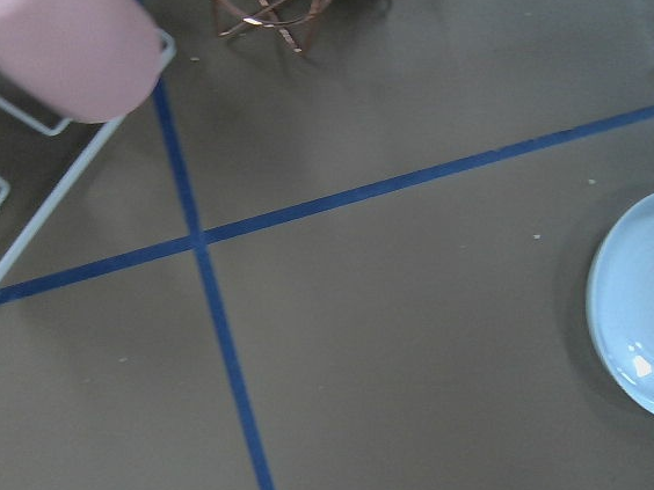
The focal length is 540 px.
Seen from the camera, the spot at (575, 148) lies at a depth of 16.6 in.
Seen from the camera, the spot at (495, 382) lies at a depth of 15.3 in.
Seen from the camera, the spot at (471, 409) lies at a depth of 15.1 in.
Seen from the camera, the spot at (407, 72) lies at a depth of 15.7 in.
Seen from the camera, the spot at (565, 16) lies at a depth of 17.0 in.
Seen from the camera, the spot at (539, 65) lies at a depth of 16.6 in.
